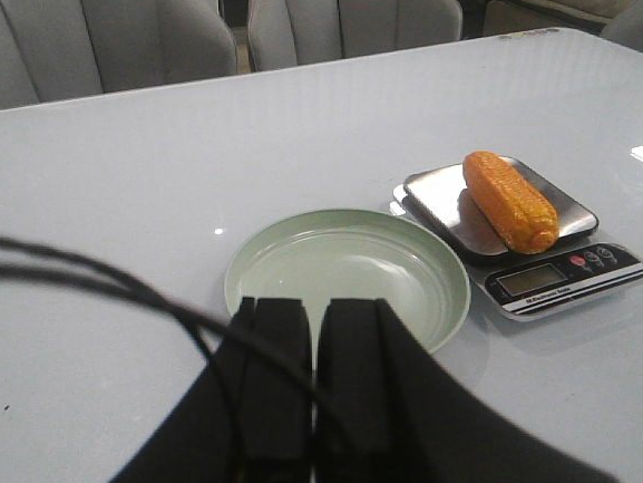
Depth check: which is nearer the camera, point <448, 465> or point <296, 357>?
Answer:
point <448, 465>
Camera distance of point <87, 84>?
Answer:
approx. 1.070 m
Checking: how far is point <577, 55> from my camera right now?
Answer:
approx. 0.955 m
